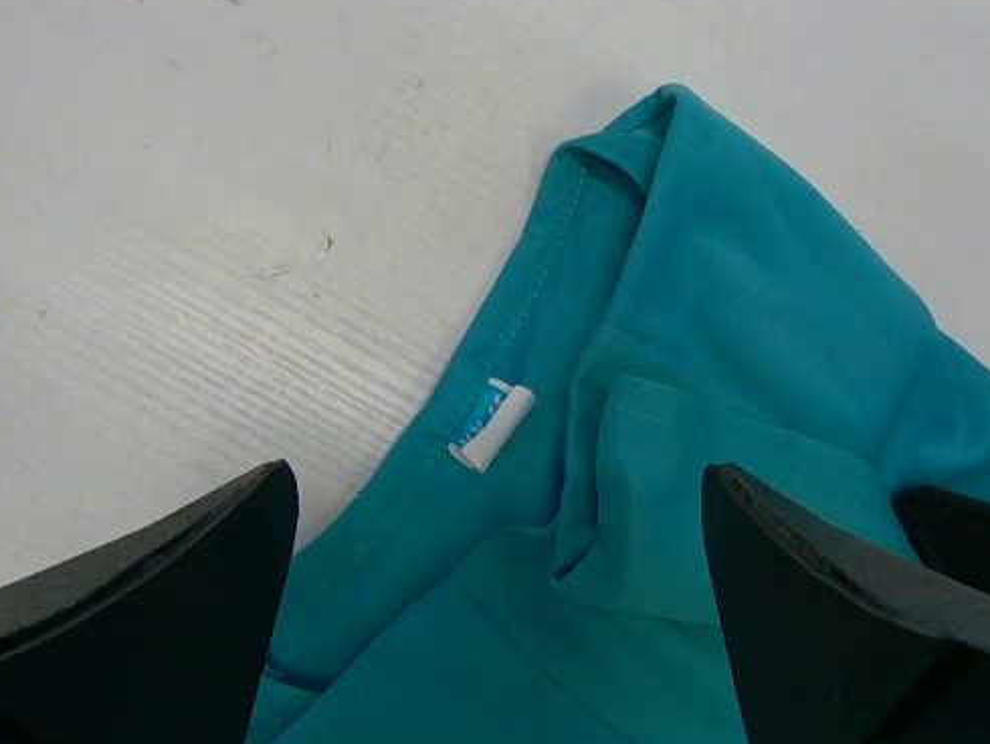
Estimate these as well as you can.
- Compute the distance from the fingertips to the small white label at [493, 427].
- Around 7.1 centimeters.
